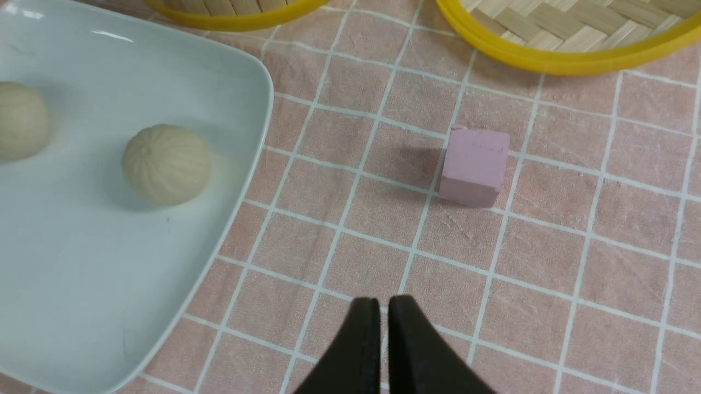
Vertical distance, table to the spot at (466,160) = 3.4 centimetres.
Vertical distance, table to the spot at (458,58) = 0.0 centimetres.
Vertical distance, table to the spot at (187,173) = 3.2 centimetres.
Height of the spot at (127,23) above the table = 1.8 centimetres.
